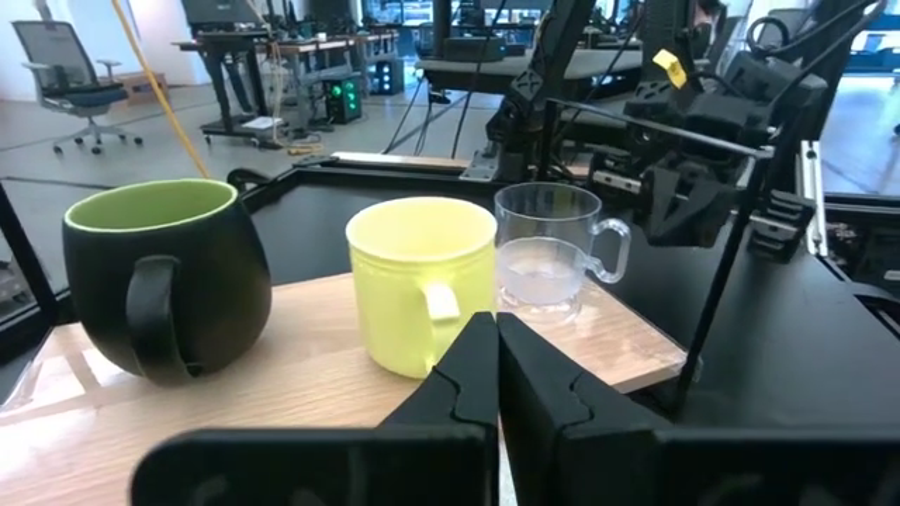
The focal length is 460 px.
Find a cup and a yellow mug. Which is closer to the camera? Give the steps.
Cup: pixel (166, 269), depth ≈ 22.9 cm
Yellow mug: pixel (419, 238), depth ≈ 30.6 cm
Comparison: 22.9 < 30.6
Closer: cup
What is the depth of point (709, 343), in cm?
37.8
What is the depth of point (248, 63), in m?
4.178
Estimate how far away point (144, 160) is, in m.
3.807
